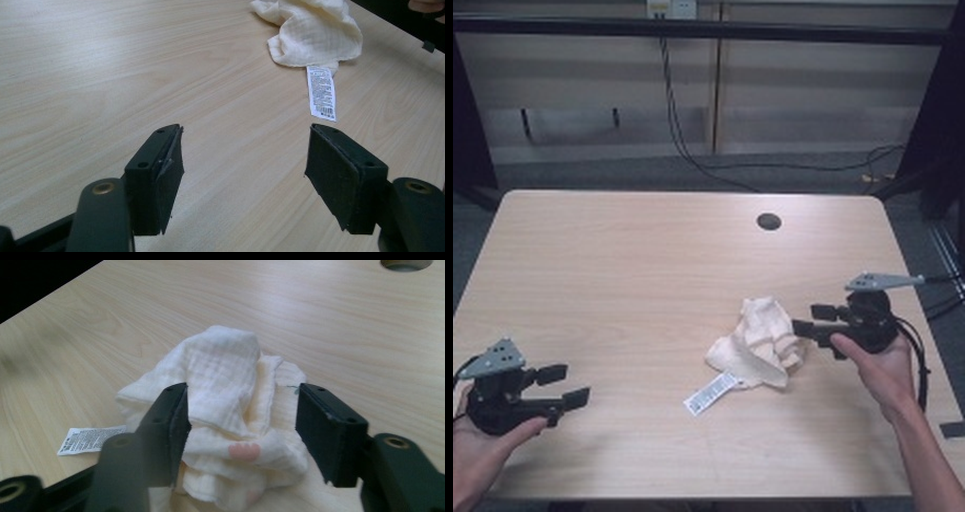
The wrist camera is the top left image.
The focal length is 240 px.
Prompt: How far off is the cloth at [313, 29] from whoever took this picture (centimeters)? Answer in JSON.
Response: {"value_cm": 30.7}

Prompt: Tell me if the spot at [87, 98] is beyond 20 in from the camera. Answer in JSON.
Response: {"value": false}

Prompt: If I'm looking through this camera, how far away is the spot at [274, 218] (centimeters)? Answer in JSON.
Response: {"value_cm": 16.8}

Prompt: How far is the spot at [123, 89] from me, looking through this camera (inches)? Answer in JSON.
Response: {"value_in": 8.0}

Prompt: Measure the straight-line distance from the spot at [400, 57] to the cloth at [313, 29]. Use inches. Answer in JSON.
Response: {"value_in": 7.8}

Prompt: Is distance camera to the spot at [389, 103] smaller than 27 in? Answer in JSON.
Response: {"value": true}

